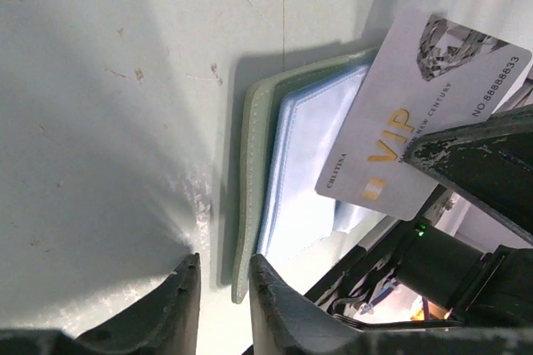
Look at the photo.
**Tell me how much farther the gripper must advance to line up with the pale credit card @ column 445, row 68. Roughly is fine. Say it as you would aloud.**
sixty-three millimetres

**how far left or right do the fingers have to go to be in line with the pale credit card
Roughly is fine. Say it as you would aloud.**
ninety millimetres right

